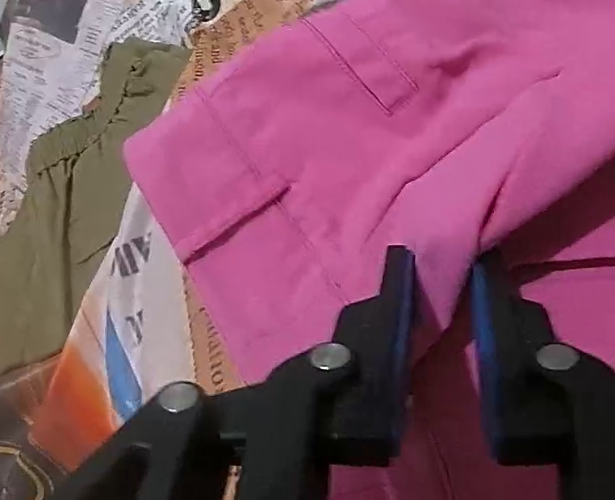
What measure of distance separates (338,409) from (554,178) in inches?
3.11

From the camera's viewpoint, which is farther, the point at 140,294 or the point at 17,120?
the point at 17,120

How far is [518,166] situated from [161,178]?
132 mm

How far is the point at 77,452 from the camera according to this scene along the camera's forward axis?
0.278 meters

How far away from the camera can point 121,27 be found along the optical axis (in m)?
0.466

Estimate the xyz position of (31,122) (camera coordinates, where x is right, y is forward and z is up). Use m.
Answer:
(-0.313, 0.474, 0.114)

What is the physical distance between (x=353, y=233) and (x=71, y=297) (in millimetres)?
291

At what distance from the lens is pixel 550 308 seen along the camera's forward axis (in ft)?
0.389

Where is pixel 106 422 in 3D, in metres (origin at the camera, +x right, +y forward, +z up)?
(-0.134, 0.288, -0.114)

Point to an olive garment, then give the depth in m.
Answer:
(61,182), 0.402 m

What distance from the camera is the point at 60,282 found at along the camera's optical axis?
362mm

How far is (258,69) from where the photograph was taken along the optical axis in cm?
18.2

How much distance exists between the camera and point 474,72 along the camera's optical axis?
162mm

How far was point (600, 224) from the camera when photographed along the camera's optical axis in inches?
4.83

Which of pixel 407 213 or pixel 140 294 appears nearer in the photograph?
pixel 407 213

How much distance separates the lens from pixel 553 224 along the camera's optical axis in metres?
0.127

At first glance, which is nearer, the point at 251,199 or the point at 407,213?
the point at 407,213

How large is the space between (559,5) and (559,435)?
183mm
